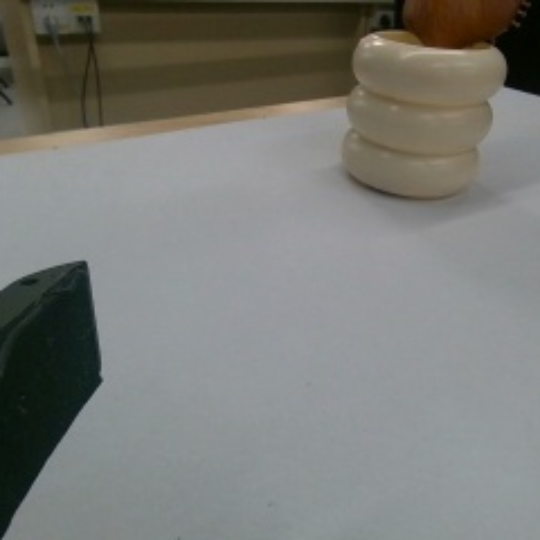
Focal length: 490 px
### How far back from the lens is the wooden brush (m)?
0.326 metres

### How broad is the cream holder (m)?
0.098 metres

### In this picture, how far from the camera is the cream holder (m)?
0.318 metres

